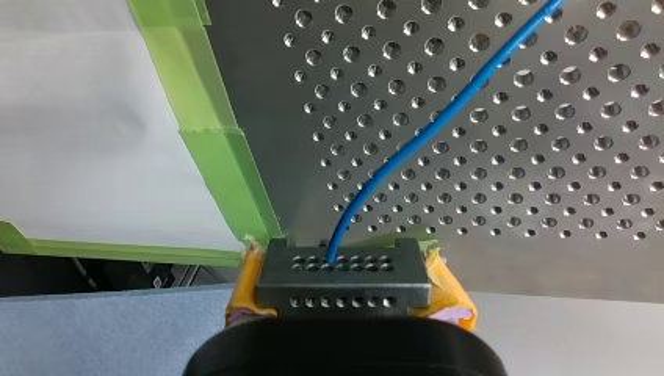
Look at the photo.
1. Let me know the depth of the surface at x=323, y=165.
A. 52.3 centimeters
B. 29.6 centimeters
B
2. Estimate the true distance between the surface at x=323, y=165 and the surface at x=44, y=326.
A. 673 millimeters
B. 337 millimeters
B
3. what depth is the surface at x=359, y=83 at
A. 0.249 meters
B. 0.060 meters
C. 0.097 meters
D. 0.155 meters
A
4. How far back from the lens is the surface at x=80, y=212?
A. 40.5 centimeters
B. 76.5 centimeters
A
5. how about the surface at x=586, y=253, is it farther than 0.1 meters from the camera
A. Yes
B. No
A
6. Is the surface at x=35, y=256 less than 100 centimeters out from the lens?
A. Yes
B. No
A
